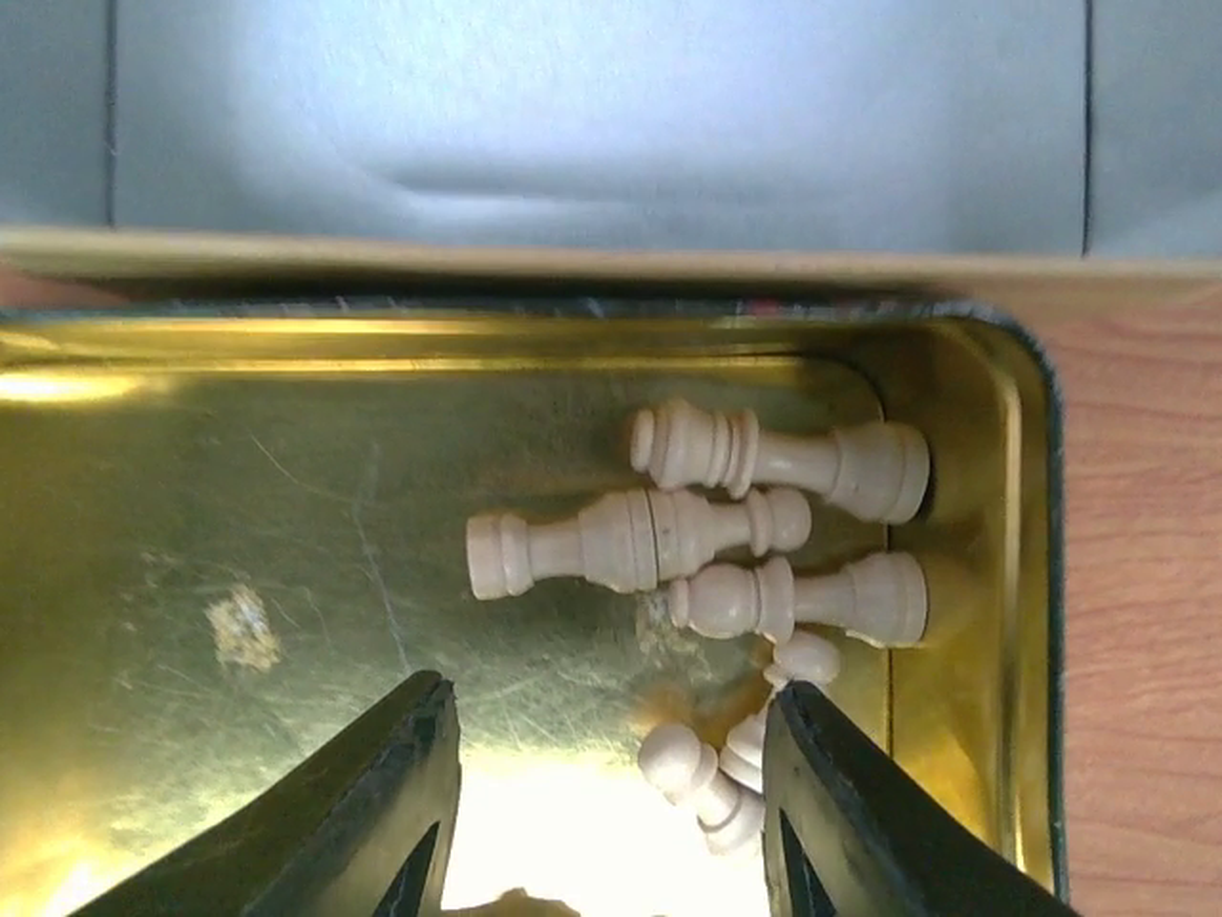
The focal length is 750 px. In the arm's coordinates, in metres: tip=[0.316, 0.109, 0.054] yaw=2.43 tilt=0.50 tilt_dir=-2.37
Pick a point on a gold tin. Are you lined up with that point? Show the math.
Gold tin: pixel (214, 472)
Where the gripper would land: (612, 636)
Gap right in the picture ≈ -0.071 m
Gap up in the picture ≈ 0.031 m
Picture right, in the arm's axes = (cos(yaw), sin(yaw)) = (cos(2.43), sin(2.43)) = (-0.757, 0.653)
Picture up, in the arm's axes = (-sin(yaw), cos(yaw)) = (-0.653, -0.757)
Move = gap right * picture right + gap up * picture up = -0.071 * (-0.757, 0.653) + 0.031 * (-0.653, -0.757) = (0.034, -0.070) m
New position = tip + move = (0.316, 0.109) + (0.034, -0.070) = (0.350, 0.039) m
Distance to move = sqrt(0.034^2 + (-0.070)^2) = 0.078 m
Lined up (within 0.02 m)? 0.078 >= 0.02, so no
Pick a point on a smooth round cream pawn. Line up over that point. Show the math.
Smooth round cream pawn: pixel (676, 763)
Where the gripper would land: (612, 636)
Gap right in the picture ≈ 0.012 m
Gap up in the picture ≈ -0.021 m
Picture right, in the arm's axes = (cos(yaw), sin(yaw)) = (cos(2.43), sin(2.43)) = (-0.757, 0.653)
Picture up, in the arm's axes = (-sin(yaw), cos(yaw)) = (-0.653, -0.757)
Move = gap right * picture right + gap up * picture up = 0.012 * (-0.757, 0.653) + (-0.021) * (-0.653, -0.757) = (0.005, 0.024) m
New position = tip + move = (0.316, 0.109) + (0.005, 0.024) = (0.321, 0.133) m
Distance to move = sqrt(0.005^2 + 0.024^2) = 0.025 m
Lined up before the move (within 0.02 m)? 0.025 >= 0.02, so no
